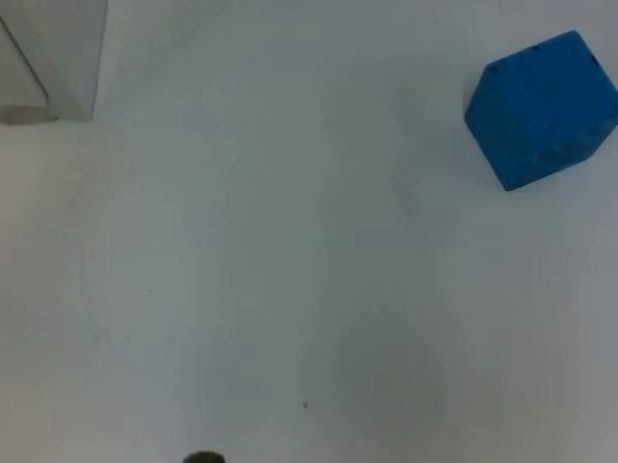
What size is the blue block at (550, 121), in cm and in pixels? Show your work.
Actual size ≈ 6.6 cm
Edge pixels: (512, 55), (574, 163)
Size in pixels = √((574 - 512)² + (163 - 55)²) = 125 px
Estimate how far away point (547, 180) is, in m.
0.388
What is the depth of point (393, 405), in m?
0.358
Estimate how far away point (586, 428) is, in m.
0.350
